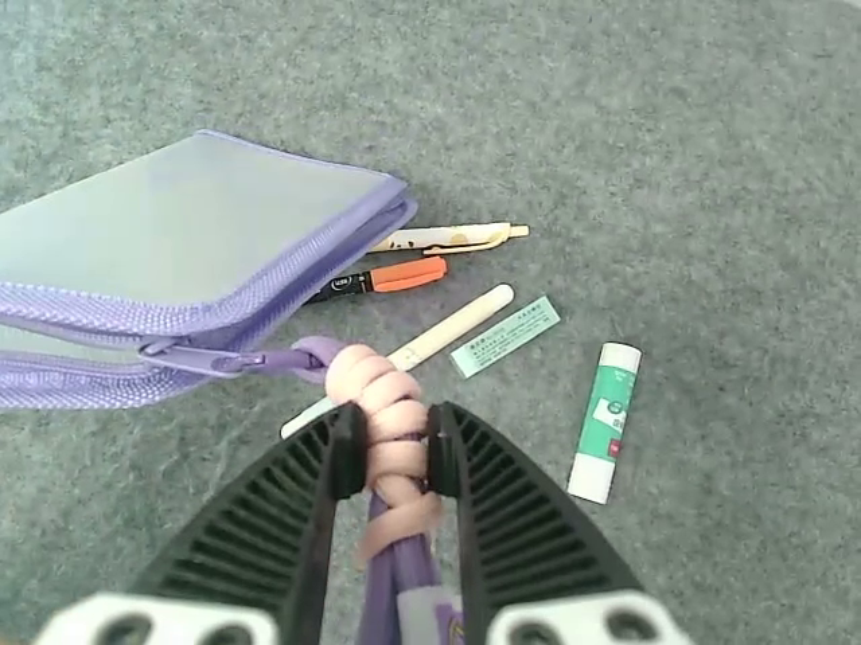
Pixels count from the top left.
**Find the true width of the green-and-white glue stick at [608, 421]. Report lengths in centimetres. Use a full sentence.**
Edge to edge, the green-and-white glue stick at [608, 421] spans 2.0 cm.

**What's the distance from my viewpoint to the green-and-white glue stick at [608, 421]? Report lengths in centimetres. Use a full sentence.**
The green-and-white glue stick at [608, 421] lies at roughly 31.4 cm from the camera.

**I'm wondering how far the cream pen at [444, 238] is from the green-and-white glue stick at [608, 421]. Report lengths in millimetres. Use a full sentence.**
The direct distance between the green-and-white glue stick at [608, 421] and the cream pen at [444, 238] works out to 130 mm.

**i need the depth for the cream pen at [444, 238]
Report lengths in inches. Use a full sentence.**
The estimated depth of the cream pen at [444, 238] from the camera is 13.3 in.

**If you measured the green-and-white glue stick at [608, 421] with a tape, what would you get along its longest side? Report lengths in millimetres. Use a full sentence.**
A ruler laid along the green-and-white glue stick at [608, 421] would read about 83 mm.

